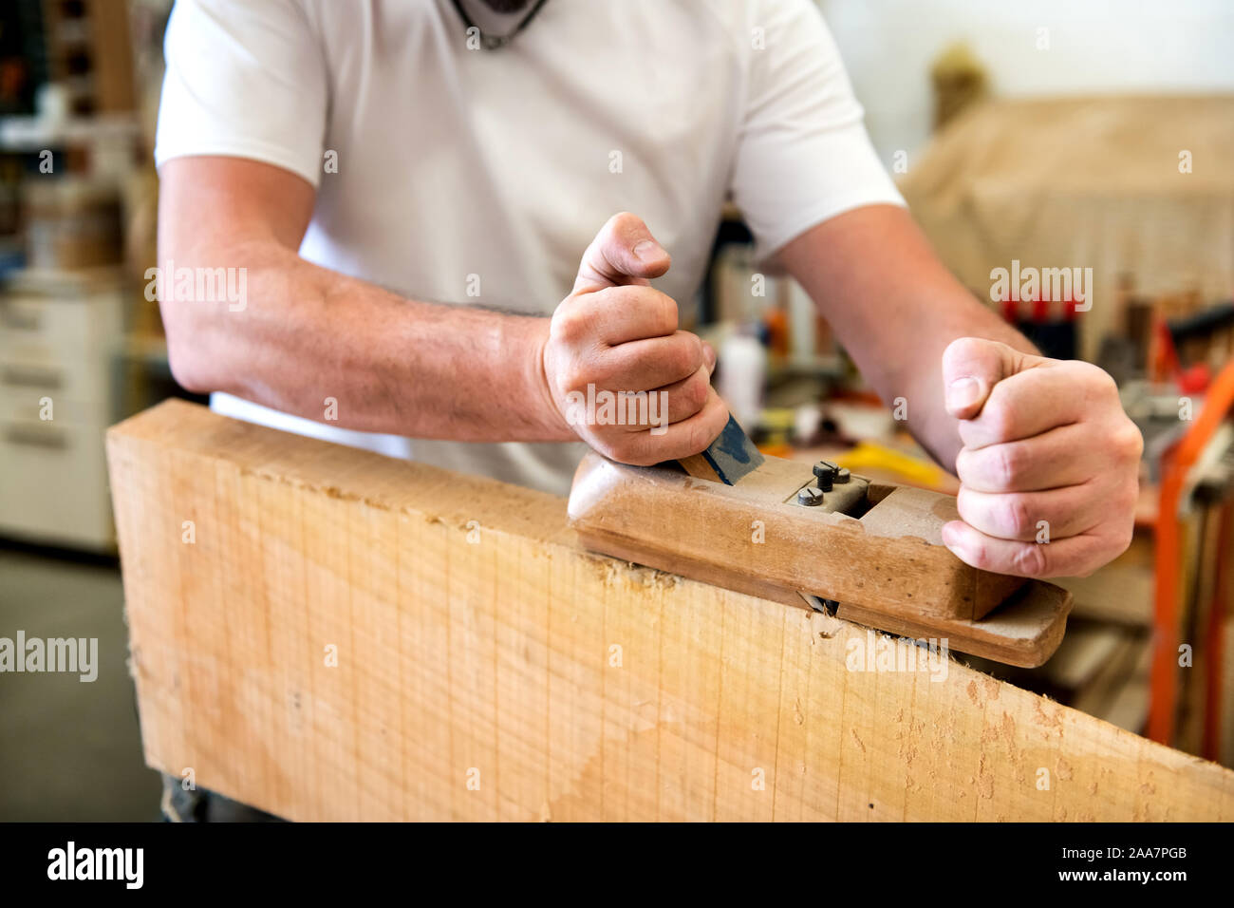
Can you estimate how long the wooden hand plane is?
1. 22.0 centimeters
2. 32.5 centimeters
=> 1
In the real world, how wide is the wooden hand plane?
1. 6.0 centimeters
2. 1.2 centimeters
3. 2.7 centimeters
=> 1
